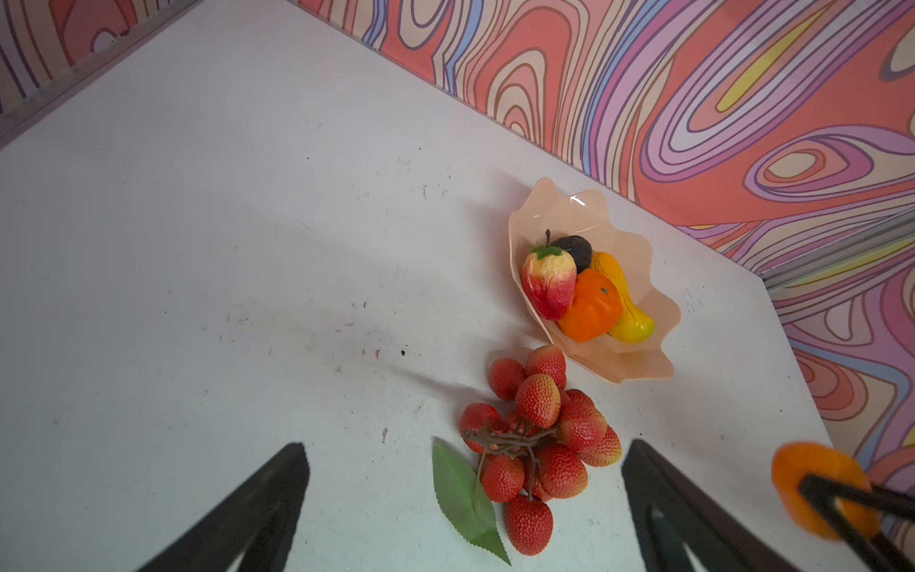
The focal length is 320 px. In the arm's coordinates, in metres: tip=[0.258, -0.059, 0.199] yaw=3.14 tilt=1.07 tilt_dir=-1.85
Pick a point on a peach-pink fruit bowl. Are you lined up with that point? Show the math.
Peach-pink fruit bowl: pixel (570, 208)
Where the gripper would land if lowered straight down: (343, 480)
Error right in the picture ≈ 0.239 m
Error up in the picture ≈ 0.300 m
Picture right, in the arm's axes = (cos(yaw), sin(yaw)) = (cos(3.14), sin(3.14)) = (-1.000, 0.002)
Picture up, in the arm's axes = (-sin(yaw), cos(yaw)) = (-0.002, -1.000)
Move = error right × picture right + error up × picture up = 0.239 × (-1.000, 0.002) + 0.300 × (-0.002, -1.000) = (-0.240, -0.300) m
Target = tip + move = (0.258, -0.059) + (-0.240, -0.300) = (0.018, -0.359) m
Length of the move = √((-0.240)² + (-0.300)²) = 0.384 m
Lined up (within 0.02 m)? 0.384 ≥ 0.02, so no
